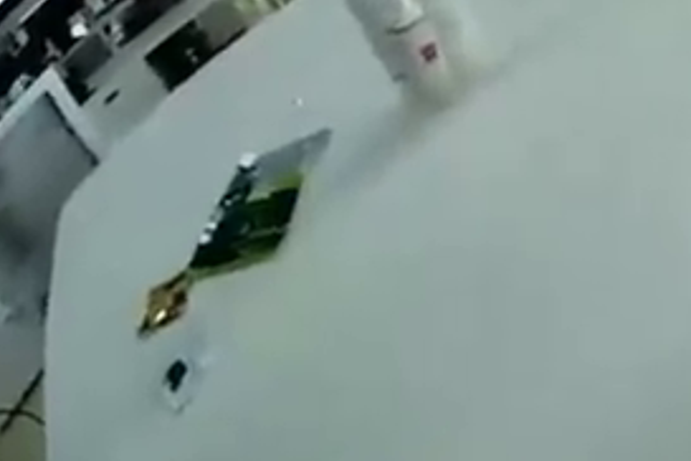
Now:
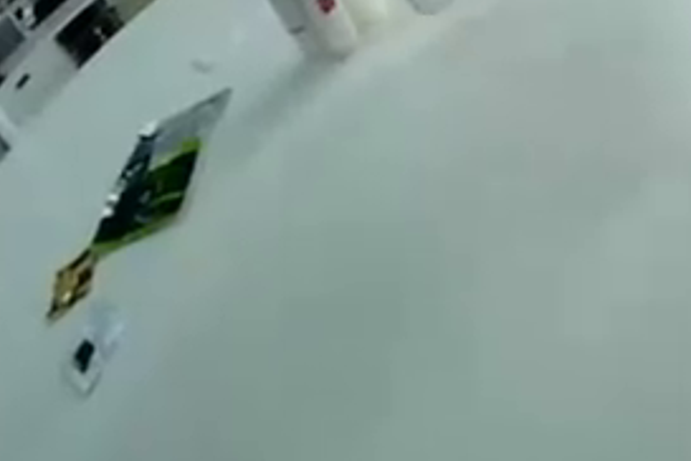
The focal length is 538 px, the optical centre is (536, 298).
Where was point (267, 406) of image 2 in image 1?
[364, 442]
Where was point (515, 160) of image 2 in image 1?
[614, 222]
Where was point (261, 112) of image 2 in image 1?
[364, 155]
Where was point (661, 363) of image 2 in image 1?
out of view
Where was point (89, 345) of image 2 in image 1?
[182, 366]
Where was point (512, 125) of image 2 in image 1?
[612, 187]
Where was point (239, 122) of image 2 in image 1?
[341, 163]
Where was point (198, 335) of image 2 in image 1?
[298, 368]
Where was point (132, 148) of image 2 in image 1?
[231, 177]
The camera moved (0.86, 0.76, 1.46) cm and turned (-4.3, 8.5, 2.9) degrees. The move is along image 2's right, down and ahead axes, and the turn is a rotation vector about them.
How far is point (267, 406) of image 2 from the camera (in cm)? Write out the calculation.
In image 1: (364, 442)
Lens distortion: too large to triangulate
Estimated depth ≈ 23.4 cm
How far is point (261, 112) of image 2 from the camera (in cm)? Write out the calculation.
In image 1: (364, 155)
Lens distortion: too large to triangulate
Estimated depth ≈ 36.7 cm
